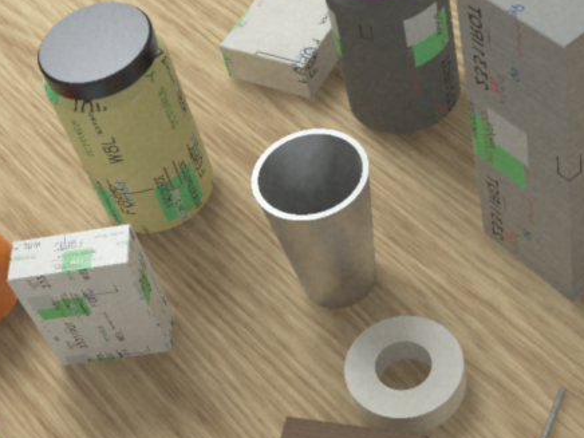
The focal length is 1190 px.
Of the jar at pixel (391, 22) and the box at pixel (571, 95), the camera is farther from the jar.
The spot at pixel (493, 395) appears at a camera distance of 66cm.
The image puts the spot at pixel (462, 367) at a depth of 66cm.
In camera coordinates, the spot at pixel (360, 410) has a depth of 66cm.
